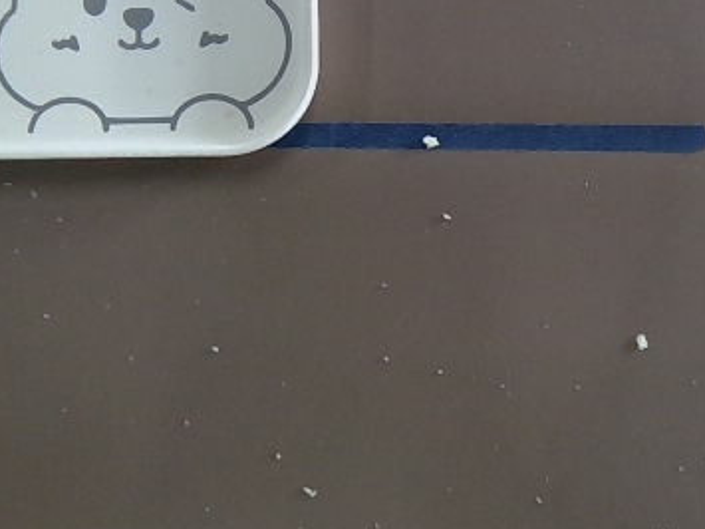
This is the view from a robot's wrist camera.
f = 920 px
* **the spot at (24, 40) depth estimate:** 37 cm
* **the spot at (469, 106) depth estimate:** 33 cm
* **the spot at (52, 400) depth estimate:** 37 cm
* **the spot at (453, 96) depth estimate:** 34 cm
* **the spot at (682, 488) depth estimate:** 33 cm
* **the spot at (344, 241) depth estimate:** 35 cm
